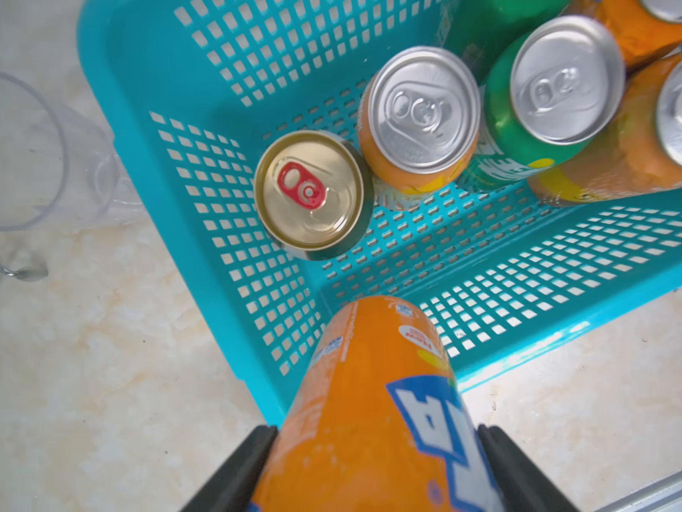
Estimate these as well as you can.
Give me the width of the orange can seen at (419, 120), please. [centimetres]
approx. 6 centimetres
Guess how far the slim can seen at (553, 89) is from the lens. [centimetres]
approx. 13 centimetres
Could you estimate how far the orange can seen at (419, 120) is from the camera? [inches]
approx. 5 inches
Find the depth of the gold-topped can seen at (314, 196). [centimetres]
approx. 14 centimetres
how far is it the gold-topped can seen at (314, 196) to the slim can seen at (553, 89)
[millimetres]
approx. 120 millimetres
